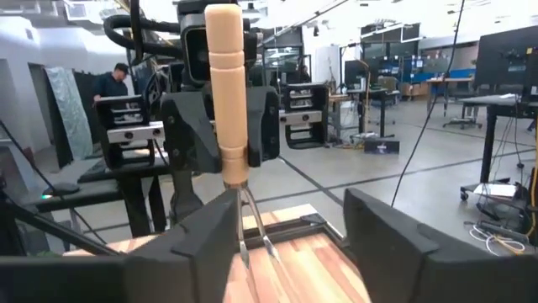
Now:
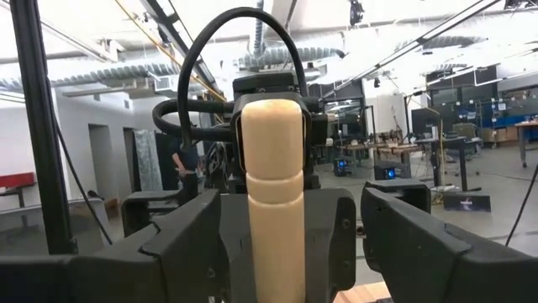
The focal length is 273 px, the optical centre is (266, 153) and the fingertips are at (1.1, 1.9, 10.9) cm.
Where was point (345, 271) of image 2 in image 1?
[272, 146]
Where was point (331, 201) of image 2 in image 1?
[262, 93]
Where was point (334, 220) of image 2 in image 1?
[264, 105]
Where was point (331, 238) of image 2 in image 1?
[262, 116]
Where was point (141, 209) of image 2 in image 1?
[108, 112]
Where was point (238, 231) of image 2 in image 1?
[196, 114]
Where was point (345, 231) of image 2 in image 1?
[271, 116]
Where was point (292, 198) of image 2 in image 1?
[238, 66]
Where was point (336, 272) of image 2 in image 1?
[266, 144]
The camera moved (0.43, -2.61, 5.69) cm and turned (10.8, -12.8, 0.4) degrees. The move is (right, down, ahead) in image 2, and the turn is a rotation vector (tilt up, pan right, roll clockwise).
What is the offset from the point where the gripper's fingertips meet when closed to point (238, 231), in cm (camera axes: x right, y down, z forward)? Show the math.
Match in image 1: (196, 114)
Lens distortion: small
Without the rotation = (196, 114) rotated by (-10.8, 12.8, -0.4) degrees = (259, 167)
Parallax in y = 167 - 231 = -64 px
Pixels from centre = 167 - 153 = 14 px
Depth = (focal length * move down - pixels from centre * move ahead) / parallax = (273 * (-2.61) - 14 * 5.69) / (-64) = (-712.53 - 79.66) / (-64) = -792.19 / (-64) = 12.4 cm
Right of the camera = (x - centre x) * depth / focal length = (238 - 266) * 12.4 / 273 = -1.3 cm
Down from the camera = (y - centre y) * depth / focal length = (231 - 153) * 12.4 / 273 = 3.5 cm
From the fingertips = (right, down, depth) - fingertips = (-1.3, 3.5, 12.4) - (1.1, 1.9, 10.9) = (-2.4, 1.6, 1.5) cm
If I closed now, would that point be between the fingertips? no
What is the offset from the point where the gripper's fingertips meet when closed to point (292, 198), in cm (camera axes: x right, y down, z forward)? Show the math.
Match in image 1: (238, 66)
Lens distortion: small
Without the rotation = (238, 66) rotated by (-10.8, 12.8, -0.4) degrees = (299, 120)
Parallax in y = 120 - 198 = -78 px
Pixels from centre = 120 - 153 = -33 px
Depth = (focal length * move down - pixels from centre * move ahead) / parallax = (273 * (-2.61) - (-33) * 5.69) / (-78) = (-712.53 - (-187.77)) / (-78) = -524.76 / (-78) = 6.7 cm
Right of the camera = (x - centre x) * depth / focal length = (292 - 266) * 6.7 / 273 = 0.6 cm
Down from the camera = (y - centre y) * depth / focal length = (198 - 153) * 6.7 / 273 = 1.1 cm
From the fingertips = (right, down, depth) - fingertips = (0.6, 1.1, 6.7) - (1.1, 1.9, 10.9) = (-0.5, -0.8, -4.2) cm
If I closed now, would that point be between the fingertips? no
